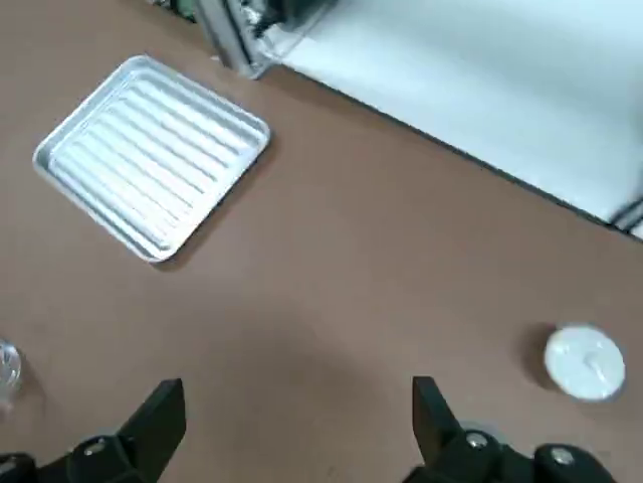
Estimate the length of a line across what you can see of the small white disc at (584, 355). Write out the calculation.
Physical size ≈ 5.2 cm
Edge pixels: (584, 325), (584, 399)
Size in the image = 399 − 325 = 74 px
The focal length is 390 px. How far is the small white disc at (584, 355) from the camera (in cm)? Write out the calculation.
Depth = focal length × physical size ÷ size in the image = 390 × 5.2 ÷ 74 = 27.4 cm
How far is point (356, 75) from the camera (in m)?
0.463
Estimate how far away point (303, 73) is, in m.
0.479
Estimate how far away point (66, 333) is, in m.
0.396
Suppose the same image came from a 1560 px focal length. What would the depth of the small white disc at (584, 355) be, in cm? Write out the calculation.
Depth = focal length × physical size ÷ size in the image = 1560 × 5.2 ÷ 74 = 109.6 cm
